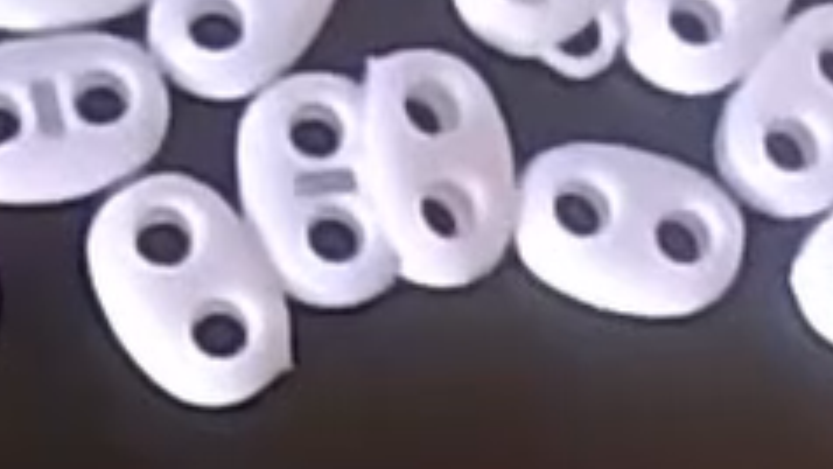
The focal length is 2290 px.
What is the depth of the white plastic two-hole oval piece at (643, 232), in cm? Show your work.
Edge pixels: (513, 235), (746, 235)
Actual size ~ 2.2 cm
Size in pixels = 746 - 513 = 233 px
Depth = focal length * actual size / size in pixels = 2290 * 2.2 / 233 = 21.6 cm
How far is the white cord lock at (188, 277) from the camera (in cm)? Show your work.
Edge pixels: (128, 185), (247, 402)
Actual size ~ 2.3 cm
Size in pixels = sqrt((247 - 128)**2 + (402 - 185)**2) = 247 px
Depth = focal length * actual size / size in pixels = 2290 * 2.3 / 247 = 21.3 cm
